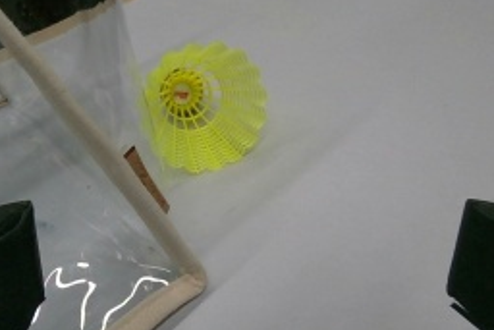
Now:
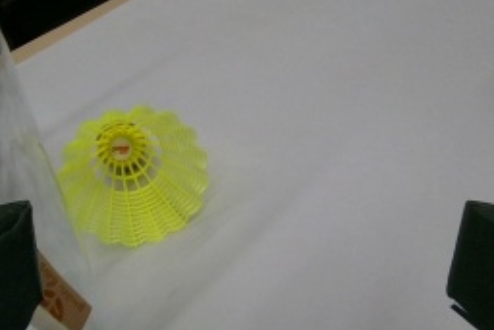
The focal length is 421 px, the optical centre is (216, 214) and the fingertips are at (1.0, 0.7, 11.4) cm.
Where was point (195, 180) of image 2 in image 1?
[253, 118]
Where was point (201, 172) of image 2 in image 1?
[259, 110]
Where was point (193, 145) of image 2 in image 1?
[255, 85]
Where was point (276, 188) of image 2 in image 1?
[323, 131]
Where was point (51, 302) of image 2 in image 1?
[145, 179]
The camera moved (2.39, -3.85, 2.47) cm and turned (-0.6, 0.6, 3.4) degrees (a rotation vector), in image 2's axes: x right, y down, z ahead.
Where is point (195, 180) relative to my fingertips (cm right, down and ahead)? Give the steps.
In image 1: (253, 118)
Lens distortion: small
Corrected for the turn = (253, 118) rotated by (0.6, -0.6, -3.4) degrees = (243, 112)
Disparity in y = 112 - 180 = -68 px
Pixels from centre = 112 - 214 = -102 px
Depth = (focal length * move down - pixels from centre * move ahead) / disparity = (421 * (-3.85) - (-102) * 2.47) / (-68) = (-1620.85 - (-251.94)) / (-68) = -1368.91 / (-68) = 20.1 cm
Right of the camera = (x - centre x) * depth / focal length = (195 - 216) * 20.1 / 421 = -1.0 cm
Down from the camera = (y - centre y) * depth / focal length = (180 - 214) * 20.1 / 421 = -1.6 cm
Offset = (right, down, depth) - fingertips = (-1.0, -1.6, 20.1) - (1.0, 0.7, 11.4) = (-2.0, -2.3, 8.7) cm
Between the fingers? no
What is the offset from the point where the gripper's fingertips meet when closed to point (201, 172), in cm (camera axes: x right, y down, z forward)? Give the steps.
In image 1: (259, 110)
Lens distortion: small
Corrected for the turn = (259, 110) rotated by (0.6, -0.6, -3.4) degrees = (248, 103)
Disparity in y = 103 - 172 = -69 px
Pixels from centre = 103 - 214 = -111 px
Depth = (focal length * move down - pixels from centre * move ahead) / disparity = (421 * (-3.85) - (-111) * 2.47) / (-69) = (-1620.85 - (-274.17)) / (-69) = -1346.68 / (-69) = 19.5 cm
Right of the camera = (x - centre x) * depth / focal length = (201 - 216) * 19.5 / 421 = -0.7 cm
Down from the camera = (y - centre y) * depth / focal length = (172 - 214) * 19.5 / 421 = -1.9 cm
Offset = (right, down, depth) - fingertips = (-0.7, -1.9, 19.5) - (1.0, 0.7, 11.4) = (-1.7, -2.6, 8.1) cm
Between the fingers? no
